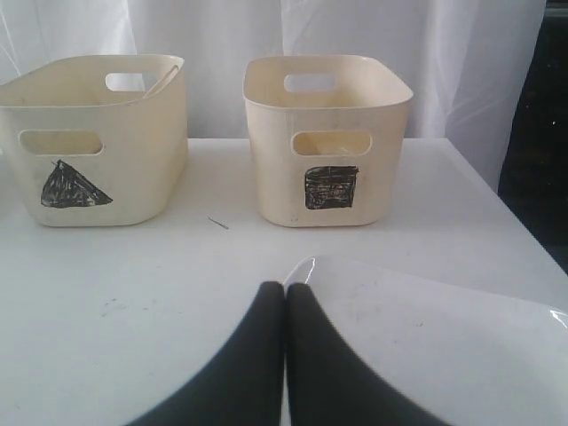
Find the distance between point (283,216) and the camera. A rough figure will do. 18 in
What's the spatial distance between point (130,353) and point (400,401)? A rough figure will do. 12 in
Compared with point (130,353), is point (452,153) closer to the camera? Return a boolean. false
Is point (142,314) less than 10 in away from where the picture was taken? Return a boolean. false
